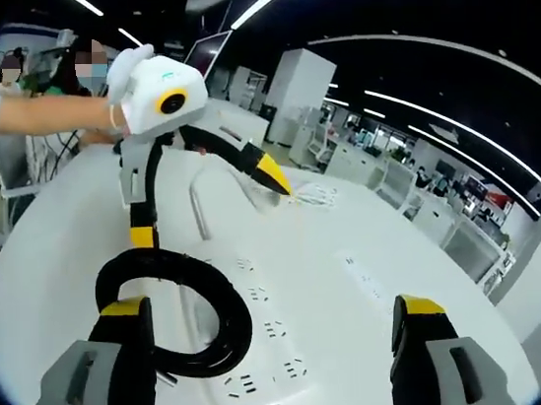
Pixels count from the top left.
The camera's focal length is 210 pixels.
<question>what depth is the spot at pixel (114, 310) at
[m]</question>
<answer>around 0.068 meters</answer>
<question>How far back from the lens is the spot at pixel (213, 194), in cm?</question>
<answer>around 42.4 centimeters</answer>
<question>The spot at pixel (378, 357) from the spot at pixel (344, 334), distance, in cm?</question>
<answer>around 6.2 centimeters</answer>
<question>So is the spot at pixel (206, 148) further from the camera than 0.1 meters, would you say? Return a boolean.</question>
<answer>true</answer>
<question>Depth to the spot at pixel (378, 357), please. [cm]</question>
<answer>around 18.4 centimeters</answer>
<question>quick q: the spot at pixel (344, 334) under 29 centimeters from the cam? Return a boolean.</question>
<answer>true</answer>
